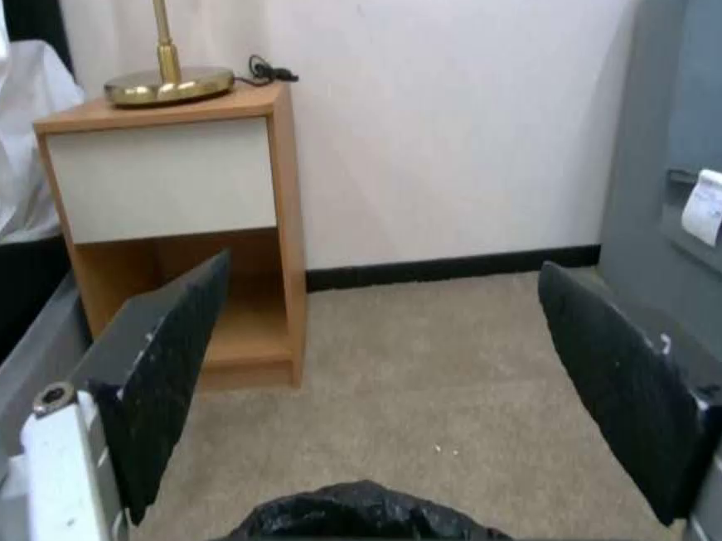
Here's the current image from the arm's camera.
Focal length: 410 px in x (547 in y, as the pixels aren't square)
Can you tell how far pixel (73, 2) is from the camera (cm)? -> 88.6 cm.
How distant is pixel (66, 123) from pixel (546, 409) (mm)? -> 927 mm.
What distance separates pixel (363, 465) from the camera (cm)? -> 70.3 cm.
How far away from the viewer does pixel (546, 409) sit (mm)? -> 781 mm.
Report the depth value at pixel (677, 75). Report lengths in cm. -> 85.9 cm.
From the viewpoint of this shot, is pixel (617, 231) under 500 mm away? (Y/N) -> N.
